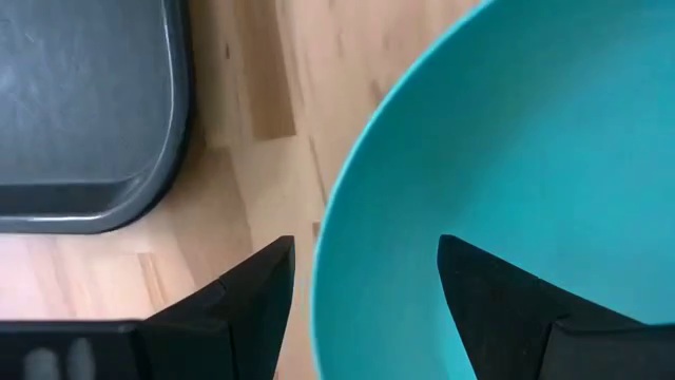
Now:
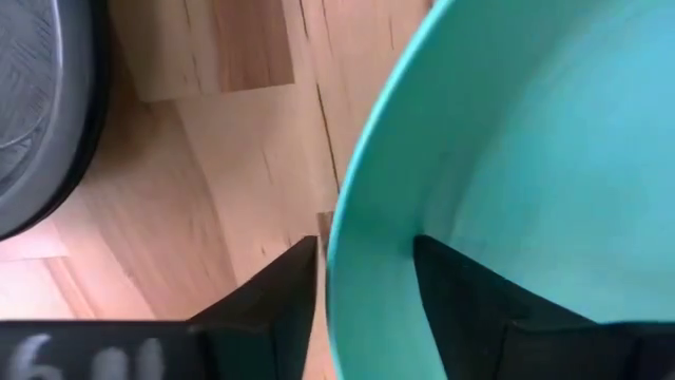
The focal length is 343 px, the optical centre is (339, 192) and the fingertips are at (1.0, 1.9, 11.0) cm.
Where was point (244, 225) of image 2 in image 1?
[265, 233]
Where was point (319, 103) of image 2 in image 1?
[310, 149]
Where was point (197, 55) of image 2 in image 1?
[242, 120]
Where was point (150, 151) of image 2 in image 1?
[211, 184]
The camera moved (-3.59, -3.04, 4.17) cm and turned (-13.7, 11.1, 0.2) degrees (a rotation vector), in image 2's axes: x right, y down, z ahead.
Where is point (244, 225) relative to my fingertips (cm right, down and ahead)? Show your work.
In image 1: (265, 233)
Lens distortion: small
Without the rotation = (265, 233) rotated by (13.7, -11.1, -0.2) degrees = (191, 151)
Shift in y = 151 - 225 = -74 px
Pixels from centre = 151 - 192 = -41 px
Depth = (focal length * move down - pixels from centre * move ahead) / shift = (343 * (-3.04) - (-41) * 4.17) / (-74) = (-1042.72 - (-170.97)) / (-74) = -871.75 / (-74) = 11.8 cm
Right of the camera = (x - centre x) * depth / focal length = (244 - 339) * 11.8 / 343 = -3.3 cm
Down from the camera = (y - centre y) * depth / focal length = (225 - 192) * 11.8 / 343 = 1.1 cm
Offset = (right, down, depth) - fingertips = (-3.3, 1.1, 11.8) - (1.0, 1.9, 11.0) = (-4.3, -0.8, 0.8) cm
Would the fingertips close on that exact spot? maybe
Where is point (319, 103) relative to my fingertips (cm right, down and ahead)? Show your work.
In image 1: (310, 149)
Lens distortion: small
Without the rotation = (310, 149) rotated by (13.7, -11.1, -0.2) degrees = (236, 58)
Shift in x = 236 - 319 = -83 px
Pixels from centre = 236 - 339 = -103 px
Depth = (focal length * move right - pixels from centre * move ahead) / shift = (343 * (-3.59) - (-103) * 4.17) / (-83) = (-1231.37 - (-429.51)) / (-83) = -801.86 / (-83) = 9.7 cm
Right of the camera = (x - centre x) * depth / focal length = (319 - 339) * 9.7 / 343 = -0.6 cm
Down from the camera = (y - centre y) * depth / focal length = (103 - 192) * 9.7 / 343 = -2.5 cm
Offset = (right, down, depth) - fingertips = (-0.6, -2.5, 9.7) - (1.0, 1.9, 11.0) = (-1.6, -4.4, -1.3) cm
Would the fingertips close on that exact spot? no
